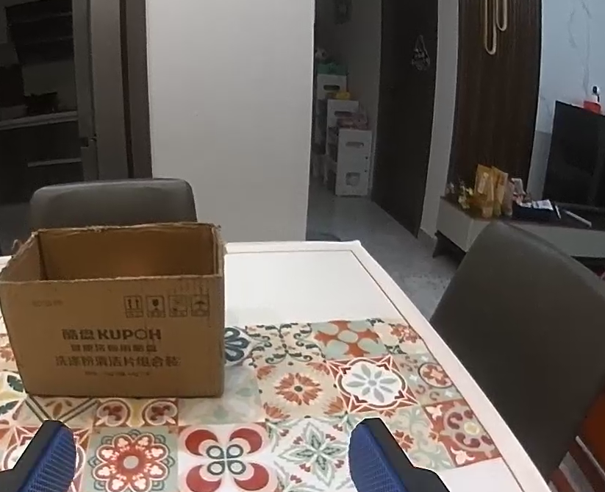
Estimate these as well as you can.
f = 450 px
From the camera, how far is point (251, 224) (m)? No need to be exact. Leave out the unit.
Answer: 1.77
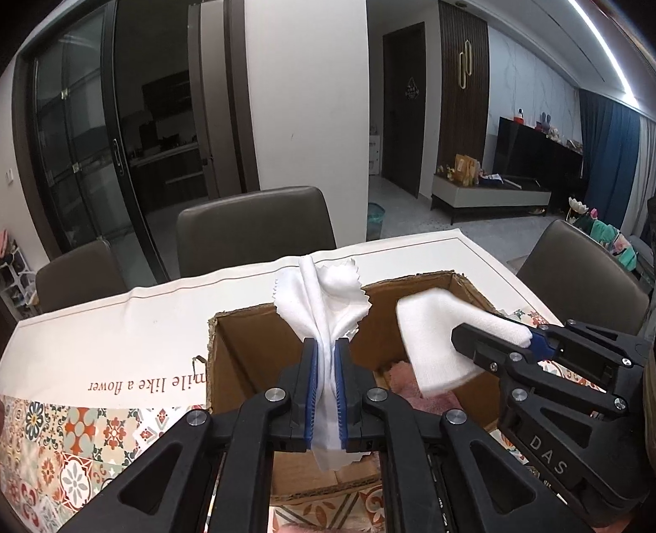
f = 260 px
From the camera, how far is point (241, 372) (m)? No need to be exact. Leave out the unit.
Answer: 0.23
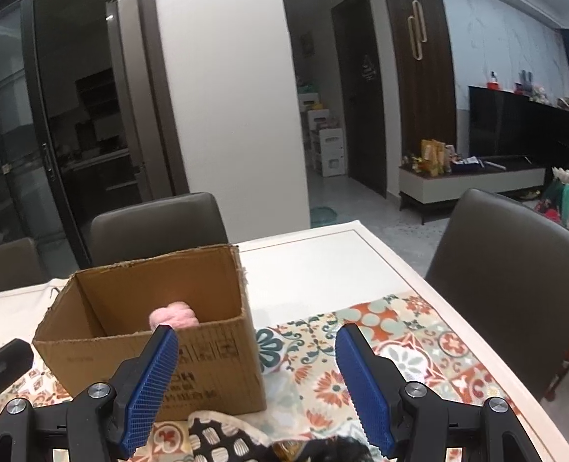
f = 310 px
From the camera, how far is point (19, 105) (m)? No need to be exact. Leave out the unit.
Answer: 1.10
